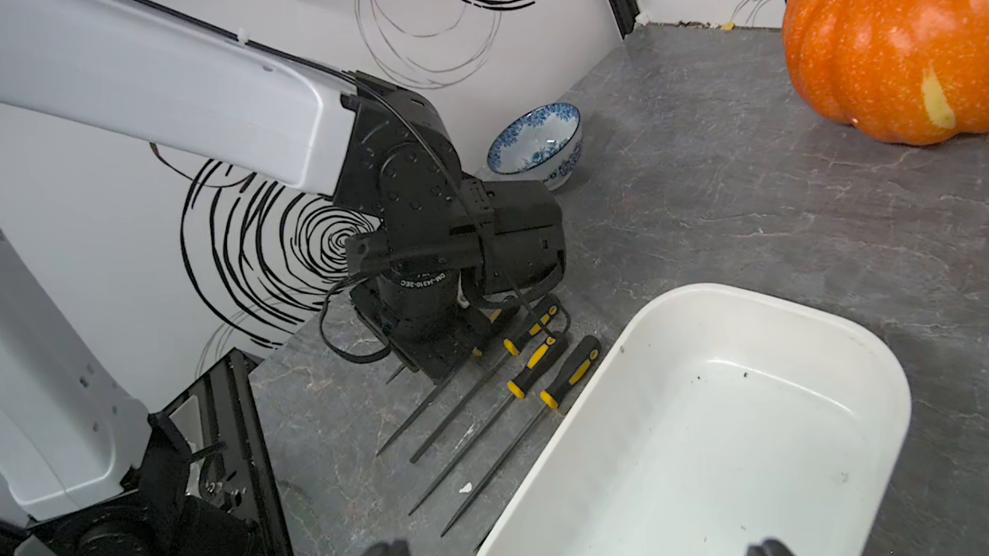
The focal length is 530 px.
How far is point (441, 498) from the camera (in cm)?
40.7
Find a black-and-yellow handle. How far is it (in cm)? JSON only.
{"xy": [567, 375], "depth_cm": 41.3}
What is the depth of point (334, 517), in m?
0.439
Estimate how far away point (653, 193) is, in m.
0.543
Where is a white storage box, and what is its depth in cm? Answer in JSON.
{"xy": [731, 432], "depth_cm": 34.1}
